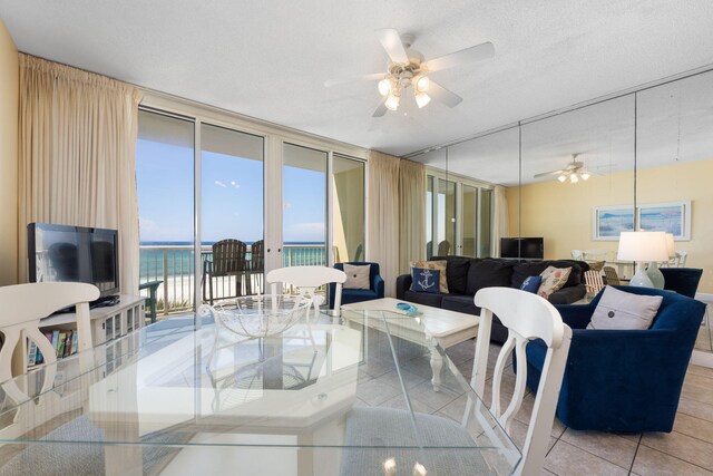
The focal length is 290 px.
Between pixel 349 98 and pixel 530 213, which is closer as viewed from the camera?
pixel 349 98

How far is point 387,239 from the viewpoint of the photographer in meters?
4.86

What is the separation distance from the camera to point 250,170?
11.8 feet

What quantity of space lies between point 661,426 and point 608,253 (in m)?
2.13

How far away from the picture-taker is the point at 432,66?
1.96m

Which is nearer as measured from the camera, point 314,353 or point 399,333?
point 314,353

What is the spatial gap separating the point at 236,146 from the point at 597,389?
12.8 ft

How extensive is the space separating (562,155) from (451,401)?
375 cm

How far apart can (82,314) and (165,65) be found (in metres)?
2.09

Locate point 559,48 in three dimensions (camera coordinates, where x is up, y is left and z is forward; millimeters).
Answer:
(1389, -1491, 2139)

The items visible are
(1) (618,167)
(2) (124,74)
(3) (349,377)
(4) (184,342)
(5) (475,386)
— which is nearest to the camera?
(5) (475,386)

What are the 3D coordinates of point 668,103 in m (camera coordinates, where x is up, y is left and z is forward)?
(1.26, -2.92, 2.72)

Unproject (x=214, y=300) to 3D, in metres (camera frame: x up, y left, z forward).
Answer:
(-0.75, 1.71, 3.52)

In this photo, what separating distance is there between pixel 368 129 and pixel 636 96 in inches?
107

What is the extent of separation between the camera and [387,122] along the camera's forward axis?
3.54 metres

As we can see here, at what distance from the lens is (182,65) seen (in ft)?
7.77

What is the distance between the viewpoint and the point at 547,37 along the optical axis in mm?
2025

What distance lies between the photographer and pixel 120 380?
1.12 m

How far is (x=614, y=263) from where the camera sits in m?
3.09

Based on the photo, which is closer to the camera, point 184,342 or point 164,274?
point 184,342

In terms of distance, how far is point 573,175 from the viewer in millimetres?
3459

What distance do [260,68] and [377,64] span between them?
97 centimetres

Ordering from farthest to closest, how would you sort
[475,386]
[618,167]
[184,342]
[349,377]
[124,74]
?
[618,167], [124,74], [184,342], [349,377], [475,386]
